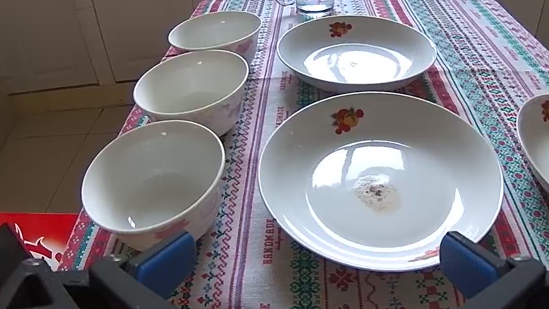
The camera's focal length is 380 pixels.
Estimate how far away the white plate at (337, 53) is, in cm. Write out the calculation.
Actual span ≈ 17.8 cm
Edge pixels: (278, 54), (435, 54)
Span in pixels = 435 − 278 = 157 px
Depth = focal length × actual span / span in pixels = 380 × 17.8 / 157 = 43.1 cm
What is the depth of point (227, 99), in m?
0.304
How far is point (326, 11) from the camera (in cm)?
56.9
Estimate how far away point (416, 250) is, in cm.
24.2
